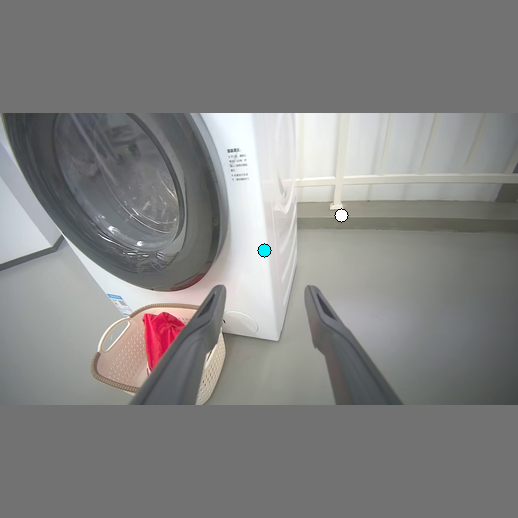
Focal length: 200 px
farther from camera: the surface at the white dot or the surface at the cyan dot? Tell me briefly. The surface at the white dot is further.
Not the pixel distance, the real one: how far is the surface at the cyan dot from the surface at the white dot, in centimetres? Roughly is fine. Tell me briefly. Roughly 92 centimeters in a straight line.
